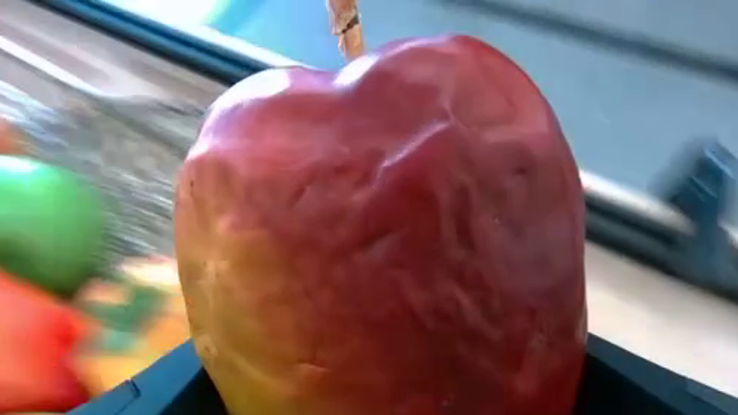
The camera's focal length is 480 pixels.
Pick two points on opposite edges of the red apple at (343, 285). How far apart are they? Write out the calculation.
True span ≈ 6.4 cm
Edge pixels: (183, 288), (585, 282)
Span in the image = √((585 - 183)² + (288 - 282)²) = 402 px
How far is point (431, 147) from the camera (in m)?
0.064
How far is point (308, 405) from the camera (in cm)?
6.9
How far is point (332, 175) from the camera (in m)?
0.064
